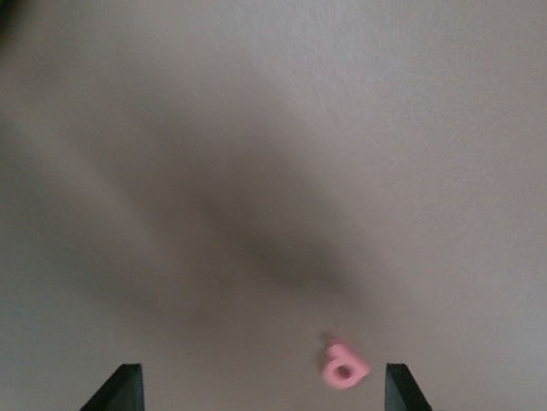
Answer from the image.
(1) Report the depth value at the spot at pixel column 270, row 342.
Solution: 10.4 in
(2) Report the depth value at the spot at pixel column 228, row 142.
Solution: 9.1 in
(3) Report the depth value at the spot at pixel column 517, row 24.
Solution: 8.3 in
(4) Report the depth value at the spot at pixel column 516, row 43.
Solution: 8.4 in
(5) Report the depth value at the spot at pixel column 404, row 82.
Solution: 8.7 in
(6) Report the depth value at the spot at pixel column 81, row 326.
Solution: 10.3 in
